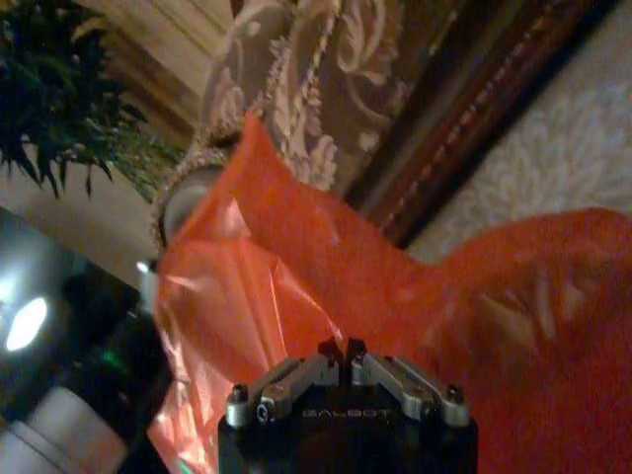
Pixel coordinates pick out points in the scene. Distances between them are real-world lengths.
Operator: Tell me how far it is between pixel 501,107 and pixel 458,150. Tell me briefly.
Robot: roughly 9.6 centimeters
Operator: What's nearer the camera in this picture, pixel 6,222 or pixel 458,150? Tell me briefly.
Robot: Pixel 458,150, it seems.
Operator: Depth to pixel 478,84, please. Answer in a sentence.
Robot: The depth is 61.5 centimeters.
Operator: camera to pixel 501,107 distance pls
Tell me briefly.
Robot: Roughly 62.1 centimeters from the viewpoint.
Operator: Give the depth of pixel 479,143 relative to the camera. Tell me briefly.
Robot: Estimated at 66.1 centimeters.
